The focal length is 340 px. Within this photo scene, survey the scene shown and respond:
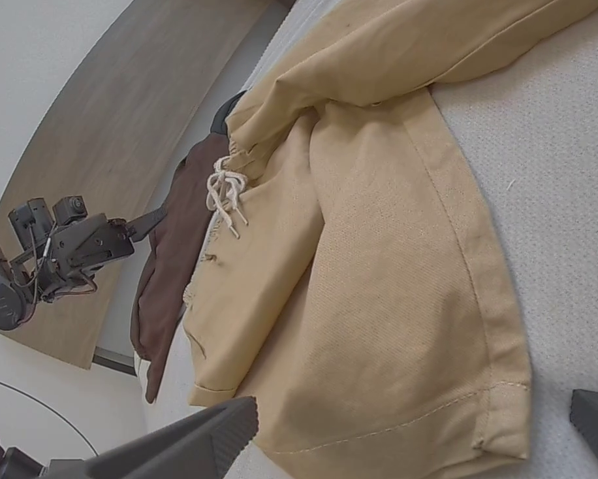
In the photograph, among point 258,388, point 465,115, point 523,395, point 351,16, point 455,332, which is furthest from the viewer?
point 351,16

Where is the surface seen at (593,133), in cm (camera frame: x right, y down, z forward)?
(8.2, -3.2, 6.9)

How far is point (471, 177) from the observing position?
106 mm

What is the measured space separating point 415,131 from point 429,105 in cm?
1.7

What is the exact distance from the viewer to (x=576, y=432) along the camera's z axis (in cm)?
5.2

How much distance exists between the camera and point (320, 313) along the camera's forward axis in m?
0.11

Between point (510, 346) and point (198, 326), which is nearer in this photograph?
point (510, 346)

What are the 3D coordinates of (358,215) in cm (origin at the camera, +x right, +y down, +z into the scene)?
(2.2, -0.9, 12.5)

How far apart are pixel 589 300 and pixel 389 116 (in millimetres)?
137

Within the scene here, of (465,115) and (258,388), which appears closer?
(465,115)

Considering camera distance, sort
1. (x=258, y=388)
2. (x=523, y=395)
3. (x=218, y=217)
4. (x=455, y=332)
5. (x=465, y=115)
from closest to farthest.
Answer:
1. (x=523, y=395)
2. (x=455, y=332)
3. (x=465, y=115)
4. (x=258, y=388)
5. (x=218, y=217)

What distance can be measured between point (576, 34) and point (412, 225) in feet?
0.32

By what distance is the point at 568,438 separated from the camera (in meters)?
0.05

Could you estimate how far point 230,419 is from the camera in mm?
87

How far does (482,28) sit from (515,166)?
0.06 m

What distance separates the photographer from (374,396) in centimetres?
9.5

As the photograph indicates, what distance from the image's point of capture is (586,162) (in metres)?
0.07

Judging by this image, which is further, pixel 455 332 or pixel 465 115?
pixel 465 115

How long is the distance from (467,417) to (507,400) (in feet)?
0.04

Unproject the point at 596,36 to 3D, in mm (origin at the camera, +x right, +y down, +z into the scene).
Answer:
(97, -73, 75)

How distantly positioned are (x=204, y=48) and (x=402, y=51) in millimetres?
1144

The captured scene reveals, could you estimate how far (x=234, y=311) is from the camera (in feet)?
0.79

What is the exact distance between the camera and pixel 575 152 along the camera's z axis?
0.07m
